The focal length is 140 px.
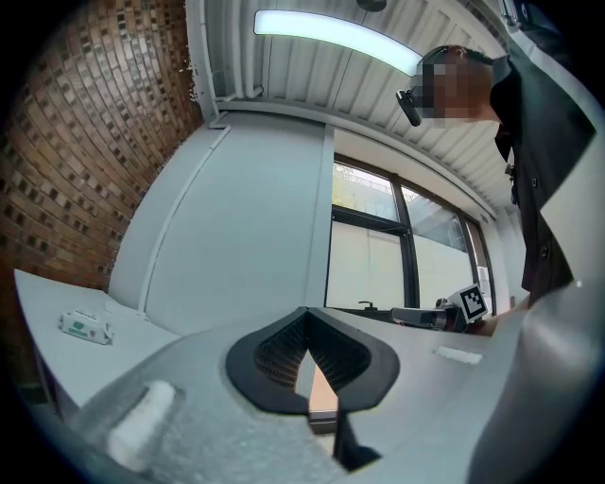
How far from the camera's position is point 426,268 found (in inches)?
48.94

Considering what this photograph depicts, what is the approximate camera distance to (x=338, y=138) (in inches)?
54.54

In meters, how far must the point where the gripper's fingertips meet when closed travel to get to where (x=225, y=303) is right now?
0.681

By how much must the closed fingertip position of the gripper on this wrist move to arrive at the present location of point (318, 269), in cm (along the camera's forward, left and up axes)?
(60.4, -6.1, -11.5)

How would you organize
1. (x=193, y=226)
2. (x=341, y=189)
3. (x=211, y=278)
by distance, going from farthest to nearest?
1. (x=341, y=189)
2. (x=193, y=226)
3. (x=211, y=278)

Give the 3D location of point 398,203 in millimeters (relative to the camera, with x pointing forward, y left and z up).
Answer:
(1469, -1099, 392)

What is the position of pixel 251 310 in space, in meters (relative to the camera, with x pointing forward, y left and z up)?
(0.611, 0.251, -0.351)

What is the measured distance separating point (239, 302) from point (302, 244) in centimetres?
43.7

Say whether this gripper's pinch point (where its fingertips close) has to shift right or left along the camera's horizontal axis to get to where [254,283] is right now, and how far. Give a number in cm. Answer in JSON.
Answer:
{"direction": "left", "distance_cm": 25.4}

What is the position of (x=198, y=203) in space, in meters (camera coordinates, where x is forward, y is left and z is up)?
(0.761, 0.662, 0.210)

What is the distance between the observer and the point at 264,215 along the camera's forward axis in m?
0.808

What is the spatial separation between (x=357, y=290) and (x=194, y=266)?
1107 mm

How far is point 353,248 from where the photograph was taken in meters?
1.166

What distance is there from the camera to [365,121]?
51.41 inches

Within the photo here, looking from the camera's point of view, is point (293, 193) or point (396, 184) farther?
point (396, 184)

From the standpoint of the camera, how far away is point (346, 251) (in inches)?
44.86

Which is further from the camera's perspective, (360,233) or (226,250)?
(360,233)

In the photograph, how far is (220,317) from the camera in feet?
1.870

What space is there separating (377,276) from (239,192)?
124.1 centimetres

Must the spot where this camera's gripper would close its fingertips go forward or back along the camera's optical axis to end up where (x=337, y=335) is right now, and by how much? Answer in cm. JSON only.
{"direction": "back", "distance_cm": 4.0}

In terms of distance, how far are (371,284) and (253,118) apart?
6.517 feet

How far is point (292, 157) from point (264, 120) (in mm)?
700

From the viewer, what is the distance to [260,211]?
813 millimetres

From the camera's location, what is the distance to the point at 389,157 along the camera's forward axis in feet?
4.750

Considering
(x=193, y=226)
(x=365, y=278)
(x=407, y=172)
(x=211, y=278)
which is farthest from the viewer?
(x=407, y=172)

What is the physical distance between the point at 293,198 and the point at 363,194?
918mm

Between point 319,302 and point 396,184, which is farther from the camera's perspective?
point 396,184
